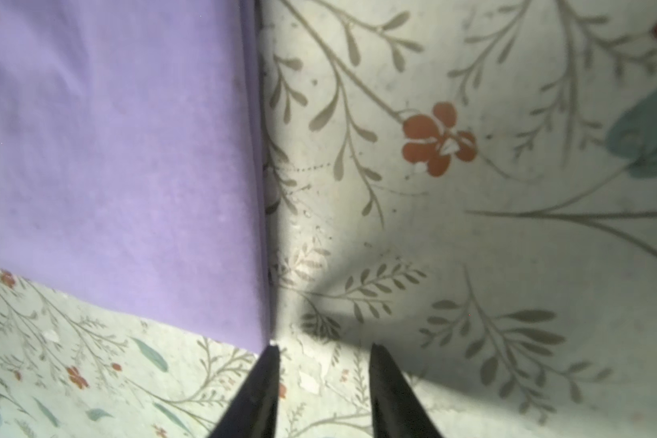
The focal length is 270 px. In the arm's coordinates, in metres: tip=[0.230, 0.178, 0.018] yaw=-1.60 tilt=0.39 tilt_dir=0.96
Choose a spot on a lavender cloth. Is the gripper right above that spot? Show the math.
Lavender cloth: at (109, 189)
Going straight down, the gripper lands at: (332, 342)
Offset right in the picture ≈ -0.077 m
Offset up in the picture ≈ 0.054 m
Picture right, in the arm's axes = (cos(yaw), sin(yaw)) = (cos(-1.60), sin(-1.60)) = (-0.029, -1.000)
Picture up, in the arm's axes = (-sin(yaw), cos(yaw)) = (1.000, -0.029)
Move = offset right * picture right + offset up * picture up = -0.077 * (-0.029, -1.000) + 0.054 * (1.000, -0.029) = (0.056, 0.075) m
New position = tip + move = (0.230, 0.178) + (0.056, 0.075) = (0.286, 0.253) m
Length of the move = sqrt(0.056^2 + 0.075^2) = 0.094 m
Lined up (within 0.02 m)? 0.094 >= 0.02, so no
